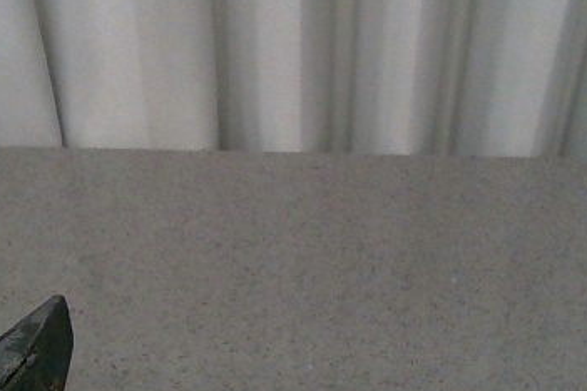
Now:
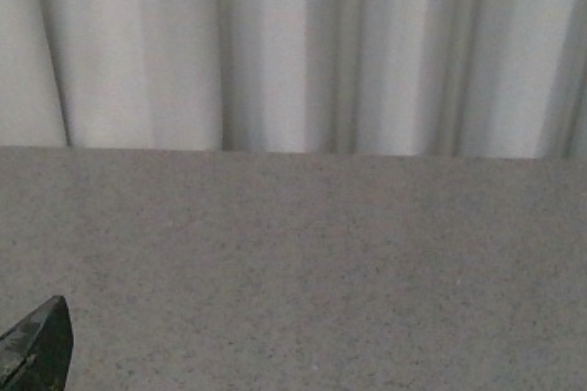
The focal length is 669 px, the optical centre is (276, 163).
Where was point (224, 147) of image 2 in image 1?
[220, 147]
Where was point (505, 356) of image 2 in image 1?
[500, 355]
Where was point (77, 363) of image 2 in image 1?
[72, 363]
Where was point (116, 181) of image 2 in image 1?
[111, 181]
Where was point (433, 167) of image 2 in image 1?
[429, 166]
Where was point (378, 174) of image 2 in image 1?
[374, 173]
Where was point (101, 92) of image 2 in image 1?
[96, 93]
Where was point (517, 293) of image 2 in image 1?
[512, 291]
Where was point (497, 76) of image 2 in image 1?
[492, 74]
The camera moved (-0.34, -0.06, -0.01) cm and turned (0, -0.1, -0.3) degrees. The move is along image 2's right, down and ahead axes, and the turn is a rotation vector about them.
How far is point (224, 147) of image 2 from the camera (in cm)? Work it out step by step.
Same point in image 1: (220, 147)
Lens distortion: small
Corrected for the turn = (220, 147) rotated by (0, 0.1, 0.3) degrees = (221, 147)
Disparity in x = 221 - 224 = -3 px, too small to triangulate
Depth by eye ≈ 76.4 cm
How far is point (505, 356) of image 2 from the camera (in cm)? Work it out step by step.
Same point in image 1: (500, 355)
Lens distortion: small
Corrected for the turn = (500, 355) rotated by (0, 0.1, 0.3) degrees = (500, 356)
Disparity in x = 500 - 505 = -5 px, too small to triangulate
Depth by eye ≈ 47.8 cm
